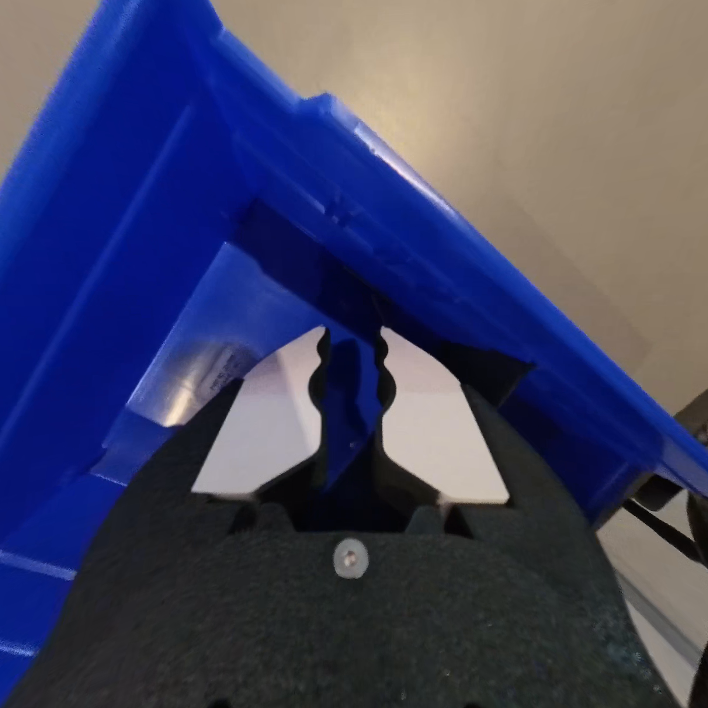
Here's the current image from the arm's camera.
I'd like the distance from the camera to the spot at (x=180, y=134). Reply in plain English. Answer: Roughly 79 millimetres.
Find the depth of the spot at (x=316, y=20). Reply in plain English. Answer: Looks like 137 millimetres.
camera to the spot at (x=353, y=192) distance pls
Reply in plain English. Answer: Depth: 83 millimetres.
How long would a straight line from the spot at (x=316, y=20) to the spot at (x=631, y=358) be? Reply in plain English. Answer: Just about 290 millimetres.
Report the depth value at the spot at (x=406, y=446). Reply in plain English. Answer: The spot at (x=406, y=446) sits about 74 millimetres away.
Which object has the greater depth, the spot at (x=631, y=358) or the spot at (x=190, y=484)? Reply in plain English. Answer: The spot at (x=631, y=358) is deeper.
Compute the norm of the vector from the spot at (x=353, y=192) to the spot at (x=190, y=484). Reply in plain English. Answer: Around 83 millimetres, point to point.
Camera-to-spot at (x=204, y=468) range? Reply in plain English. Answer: Its depth is about 67 millimetres.
